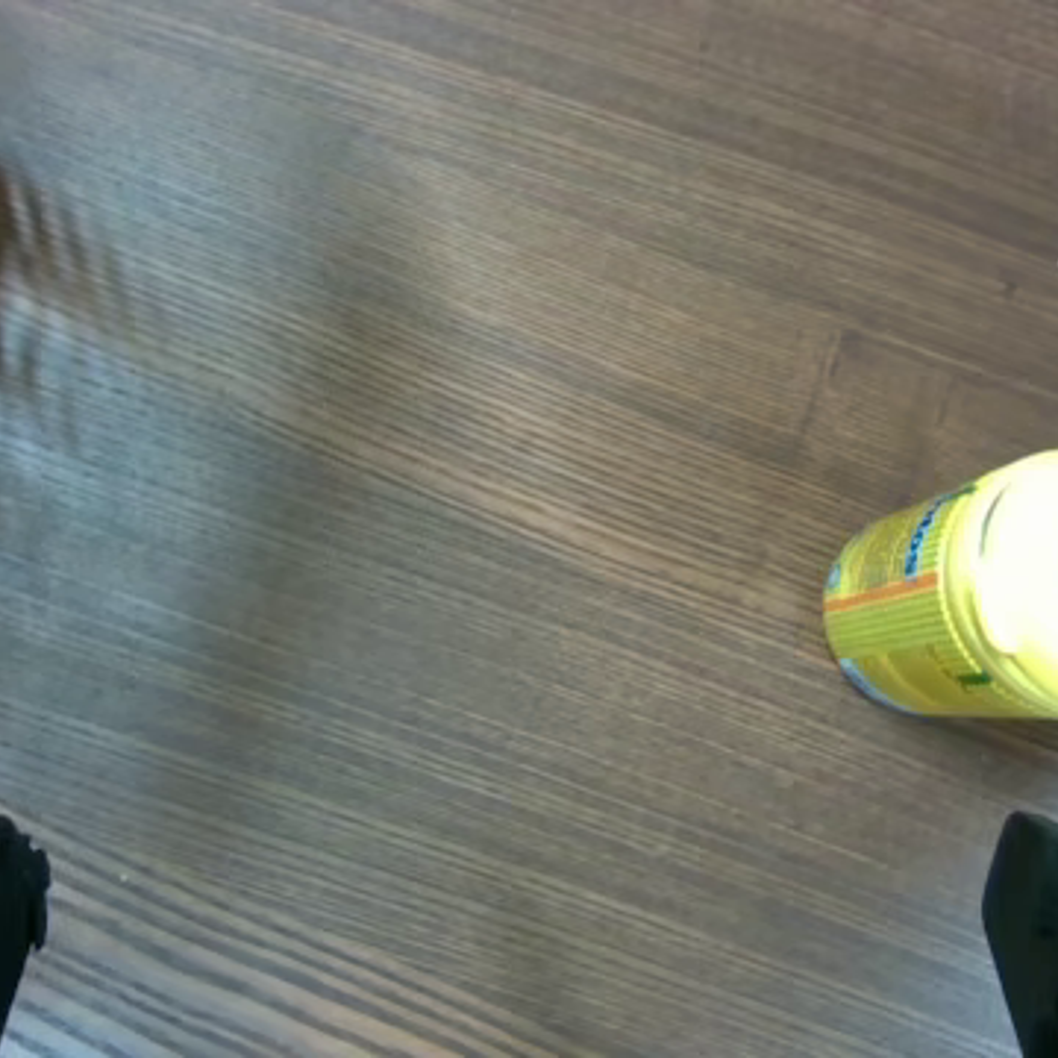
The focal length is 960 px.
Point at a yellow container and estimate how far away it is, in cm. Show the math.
Position in the image: (1035, 598)
Opposite edges: (1033, 456), (1033, 715)
Apparent size = 715 − 456 = 259 px
Real size ≈ 5.3 cm
Distance from the camera = focal length × real size / apparent size = 960 × 5.3 / 259 = 19.6 cm
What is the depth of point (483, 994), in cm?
25.4
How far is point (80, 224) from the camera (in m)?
0.285
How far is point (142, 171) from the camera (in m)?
0.289
